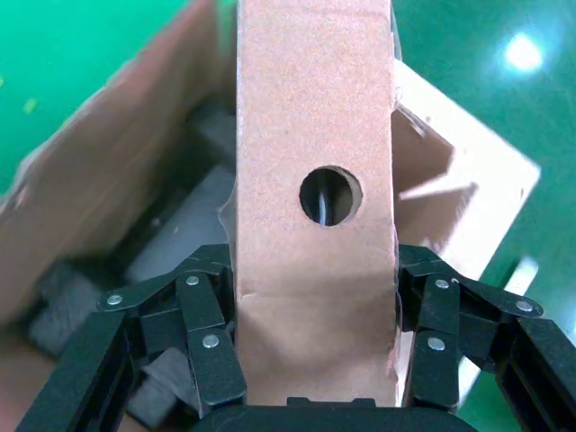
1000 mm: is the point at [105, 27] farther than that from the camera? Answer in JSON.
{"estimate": false}

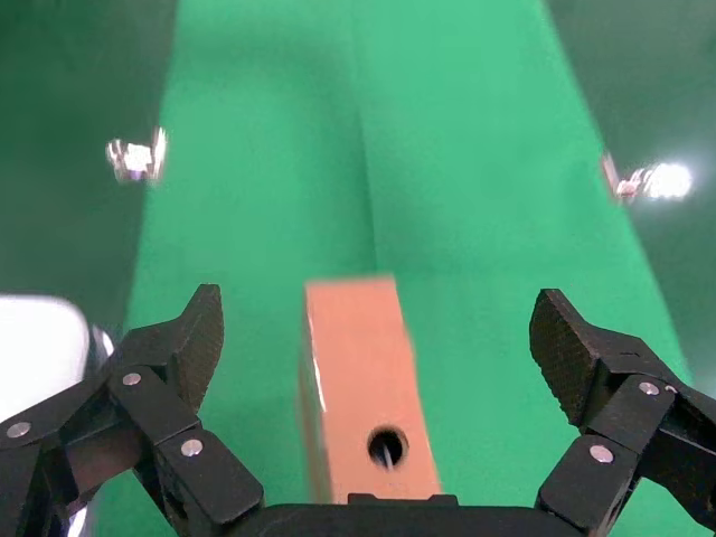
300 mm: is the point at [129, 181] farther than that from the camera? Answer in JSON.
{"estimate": true}

